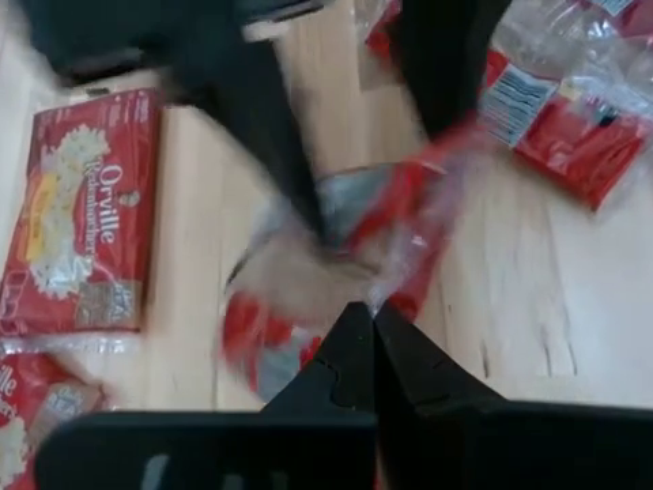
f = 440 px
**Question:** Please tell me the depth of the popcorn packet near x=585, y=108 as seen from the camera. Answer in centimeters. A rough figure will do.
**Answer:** 20 centimeters.

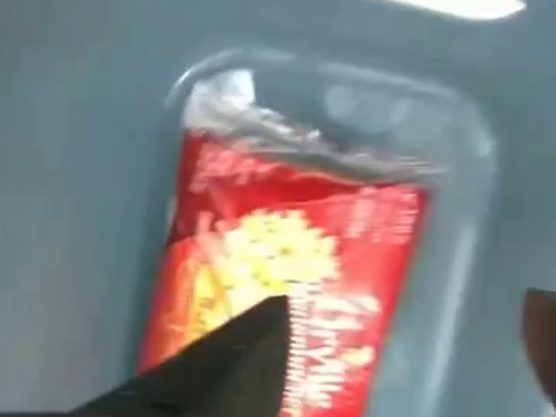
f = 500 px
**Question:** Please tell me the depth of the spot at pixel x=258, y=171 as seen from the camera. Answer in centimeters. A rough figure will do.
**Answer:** 20 centimeters.

